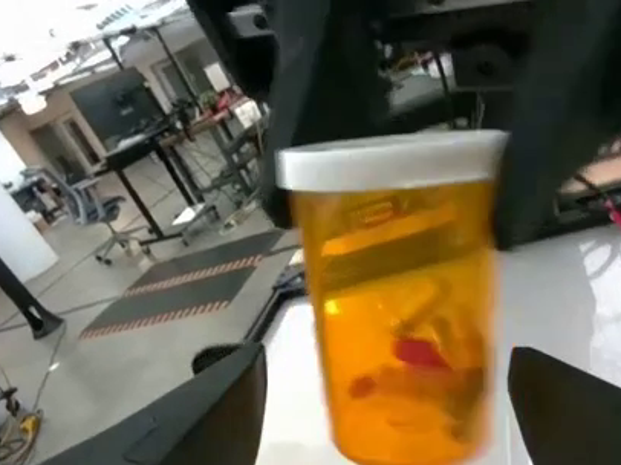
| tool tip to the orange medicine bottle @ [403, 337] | 14 mm |
